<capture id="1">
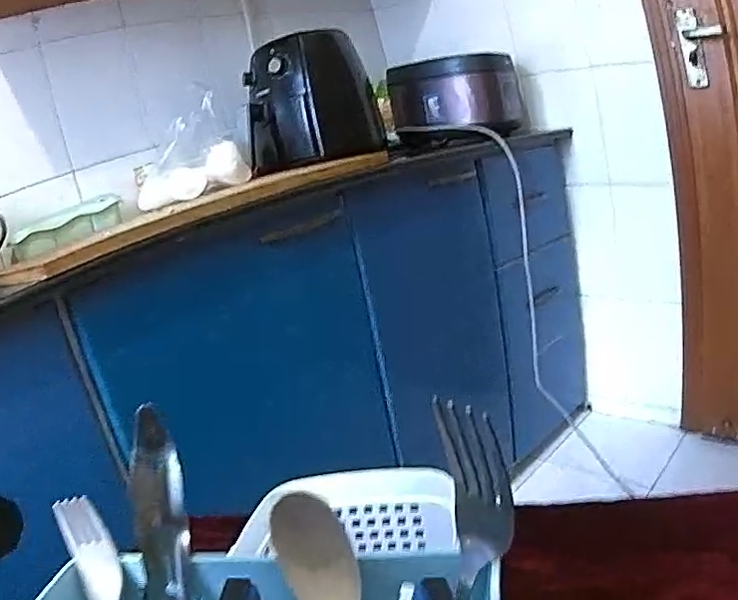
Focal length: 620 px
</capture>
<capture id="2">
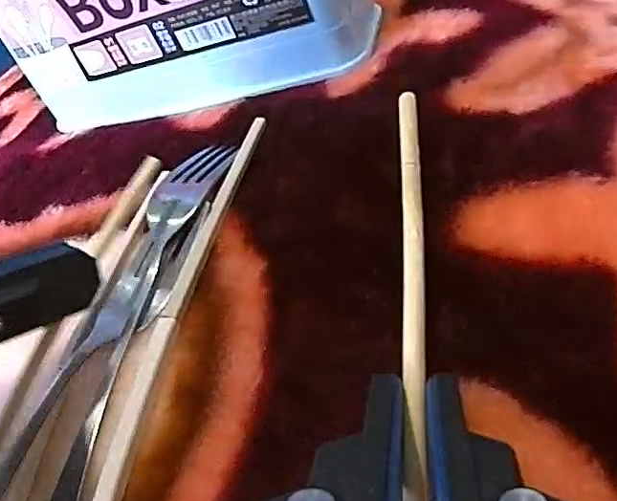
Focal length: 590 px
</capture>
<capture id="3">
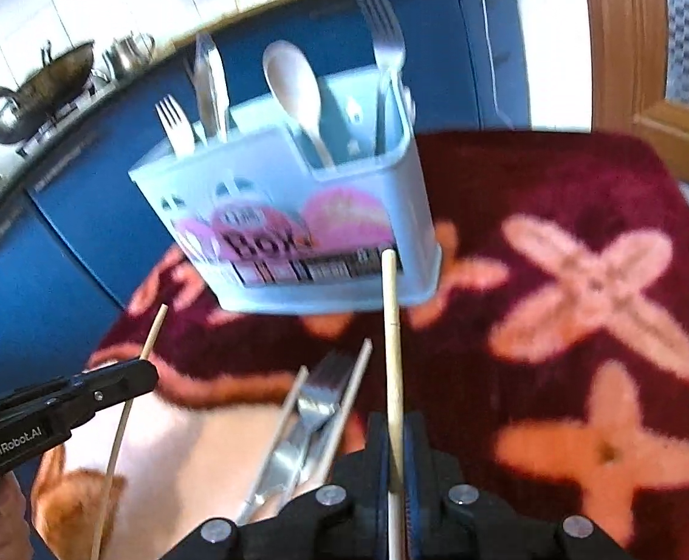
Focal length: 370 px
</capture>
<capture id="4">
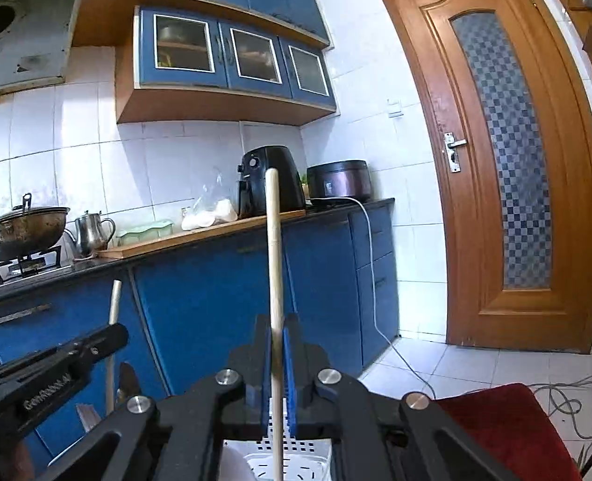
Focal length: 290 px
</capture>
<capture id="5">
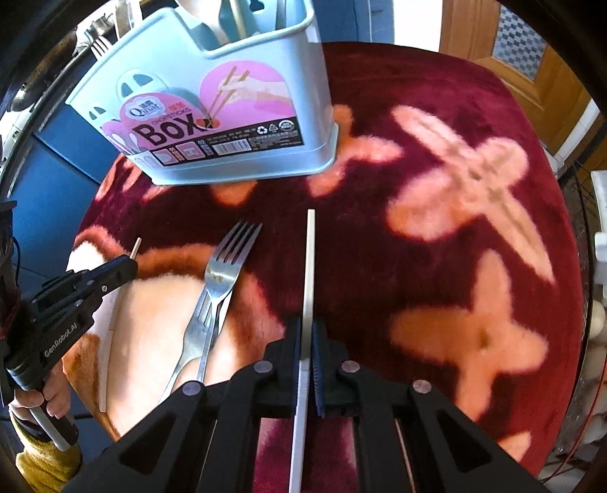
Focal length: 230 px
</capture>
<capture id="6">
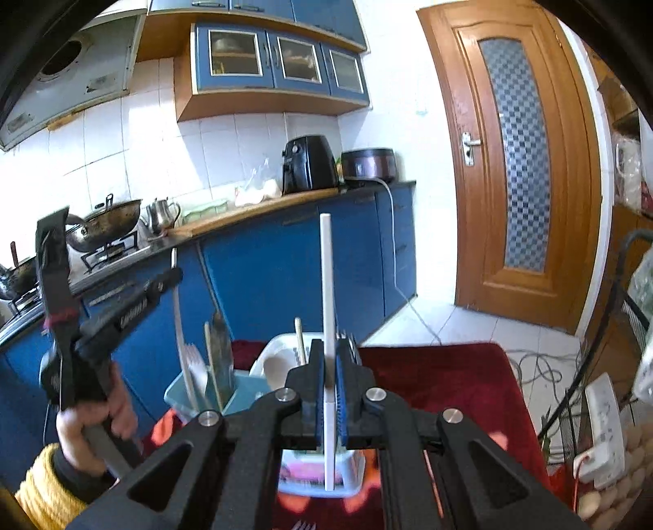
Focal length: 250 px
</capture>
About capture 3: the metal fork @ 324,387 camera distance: 20 centimeters
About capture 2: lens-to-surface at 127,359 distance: 18 centimeters
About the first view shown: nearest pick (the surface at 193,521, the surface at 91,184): The surface at 193,521
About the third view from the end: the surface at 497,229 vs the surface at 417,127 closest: The surface at 497,229
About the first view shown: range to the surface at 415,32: 166 centimeters
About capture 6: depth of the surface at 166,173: 89 centimeters
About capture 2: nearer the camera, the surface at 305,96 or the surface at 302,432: The surface at 302,432
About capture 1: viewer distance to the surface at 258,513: 35 centimeters
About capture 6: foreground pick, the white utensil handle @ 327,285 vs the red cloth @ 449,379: The white utensil handle
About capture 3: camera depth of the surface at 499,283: 23 centimeters
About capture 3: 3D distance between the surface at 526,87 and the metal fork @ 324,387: 160 centimeters
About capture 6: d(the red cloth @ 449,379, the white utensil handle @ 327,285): 33 centimeters
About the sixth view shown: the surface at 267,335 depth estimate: 86 centimeters
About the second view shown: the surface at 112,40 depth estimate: 25 centimeters
